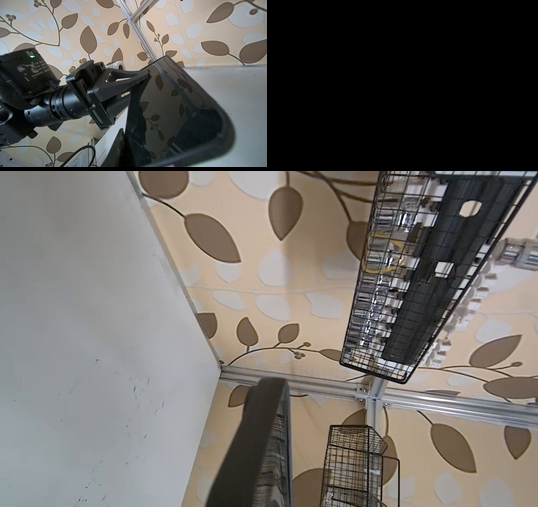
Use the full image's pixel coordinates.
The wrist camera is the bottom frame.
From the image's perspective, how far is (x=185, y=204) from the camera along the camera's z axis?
0.493m

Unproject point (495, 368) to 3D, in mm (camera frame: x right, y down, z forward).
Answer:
(447, 58, 673)

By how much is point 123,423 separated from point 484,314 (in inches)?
24.28

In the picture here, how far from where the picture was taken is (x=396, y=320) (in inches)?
14.50

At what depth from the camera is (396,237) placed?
0.287 m

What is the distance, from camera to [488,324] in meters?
0.584

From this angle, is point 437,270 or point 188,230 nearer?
point 437,270

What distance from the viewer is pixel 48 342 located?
31.1 cm

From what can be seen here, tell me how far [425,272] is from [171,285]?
1.359 ft

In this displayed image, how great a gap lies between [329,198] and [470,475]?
2.105 ft

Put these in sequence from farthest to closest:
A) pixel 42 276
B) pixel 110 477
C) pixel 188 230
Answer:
1. pixel 188 230
2. pixel 110 477
3. pixel 42 276

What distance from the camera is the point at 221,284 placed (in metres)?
0.624

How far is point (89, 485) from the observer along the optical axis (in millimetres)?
386

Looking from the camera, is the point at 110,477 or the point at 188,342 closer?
the point at 110,477

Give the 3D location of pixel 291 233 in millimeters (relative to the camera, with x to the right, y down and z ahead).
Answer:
(32, -155, 505)

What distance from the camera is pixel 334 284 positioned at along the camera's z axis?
0.573m

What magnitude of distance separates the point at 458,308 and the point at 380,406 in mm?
517
